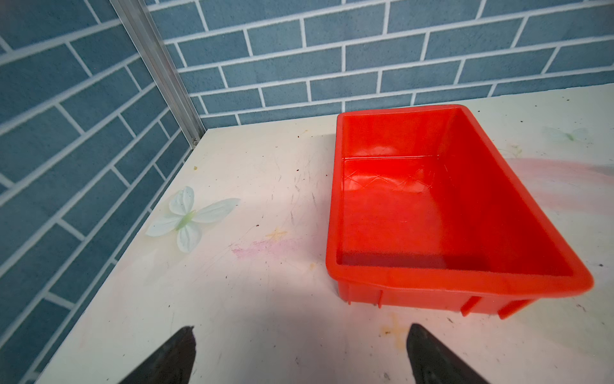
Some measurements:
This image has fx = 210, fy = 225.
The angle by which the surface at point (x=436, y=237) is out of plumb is 89°.
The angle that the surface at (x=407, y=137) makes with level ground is 90°.
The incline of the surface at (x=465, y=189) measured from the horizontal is 87°.
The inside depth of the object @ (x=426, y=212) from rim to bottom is 6 cm.
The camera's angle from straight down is 47°.
